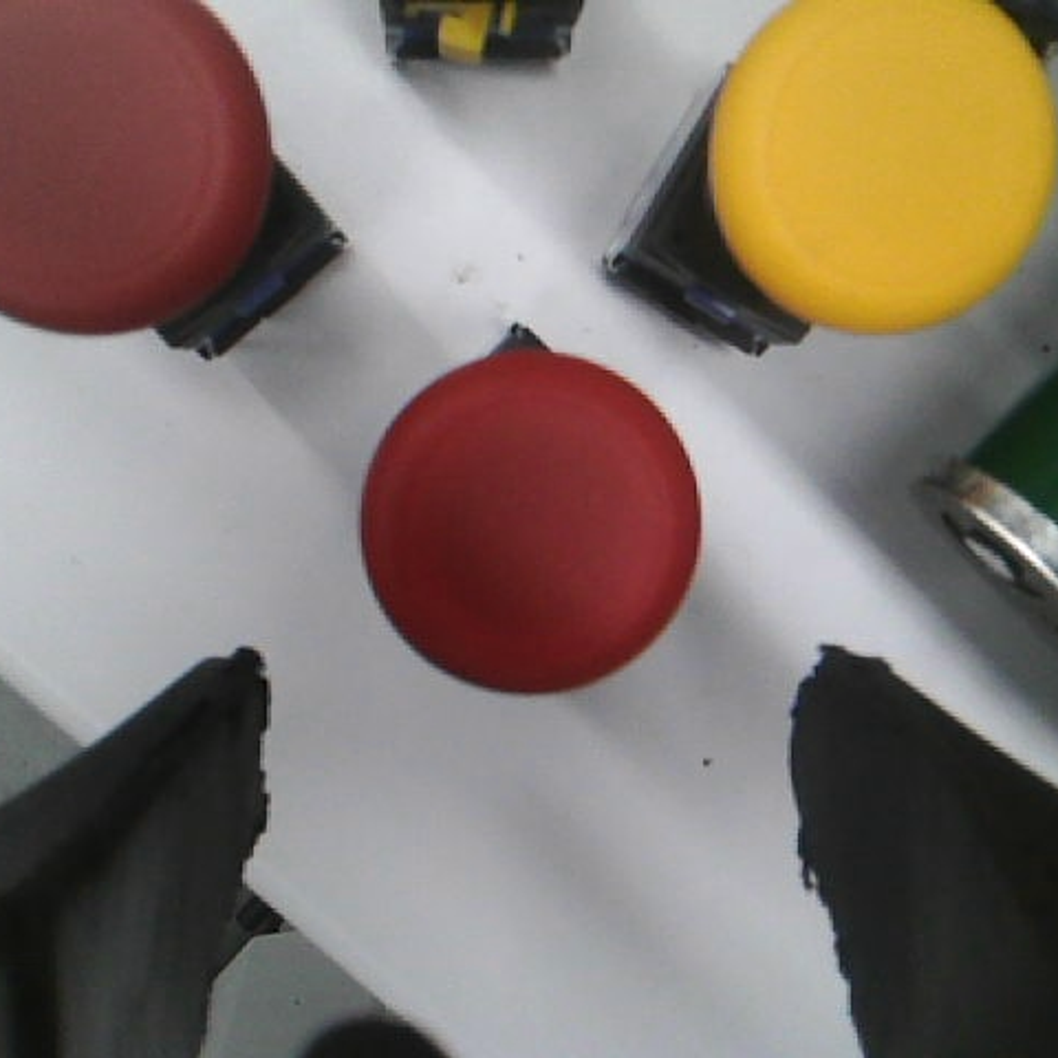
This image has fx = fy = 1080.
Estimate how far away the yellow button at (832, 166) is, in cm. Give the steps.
True span ≈ 3.7 cm
Endpoints: (710, 166), (1054, 166)
Span in the image = 1054 - 710 = 344 px
Distance = focal length * true span / span in the image = 1080 * 3.7 / 344 = 11.6 cm
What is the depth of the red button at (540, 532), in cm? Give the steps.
True span ≈ 3.8 cm
Endpoints: (411, 403), (650, 642)
Span in the image = sqrt((650 - 411)^2 + (642 - 403)^2) = 338 px
Distance = focal length * true span / span in the image = 1080 * 3.8 / 338 = 12.1 cm
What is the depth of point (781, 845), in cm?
20.6
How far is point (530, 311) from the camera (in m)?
0.19
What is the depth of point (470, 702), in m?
0.20
